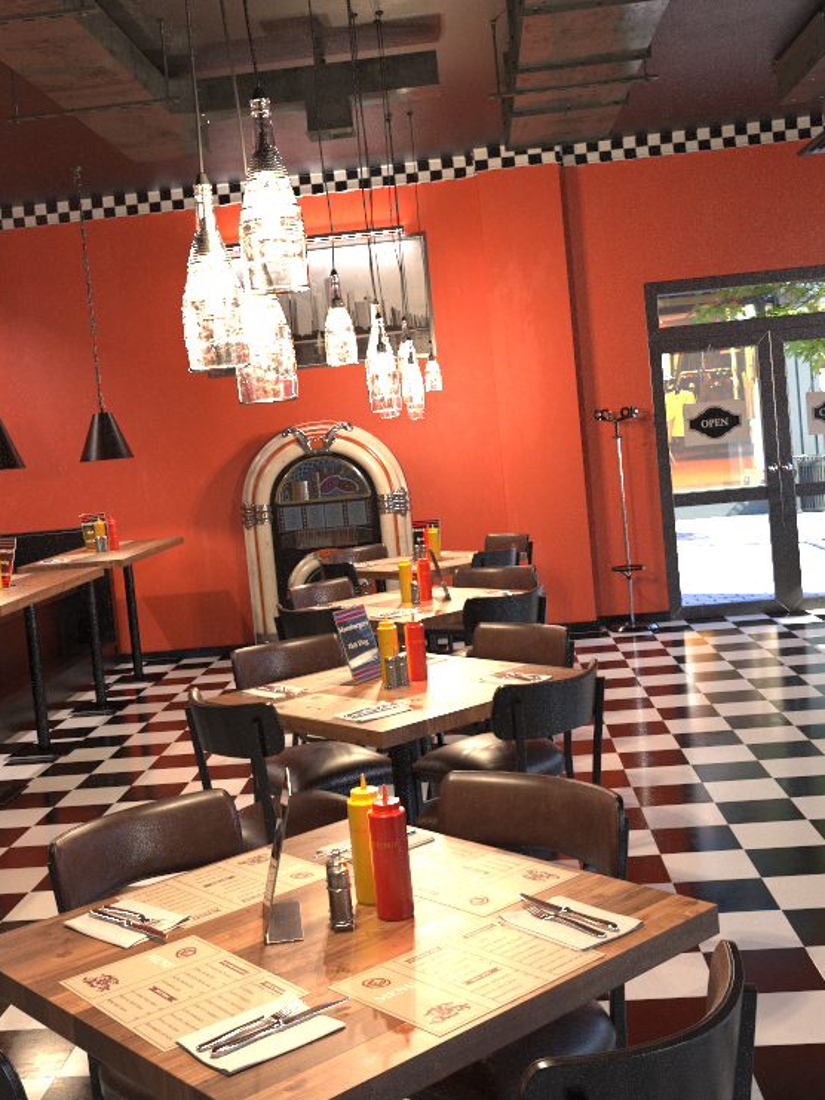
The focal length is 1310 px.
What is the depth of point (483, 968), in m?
2.083
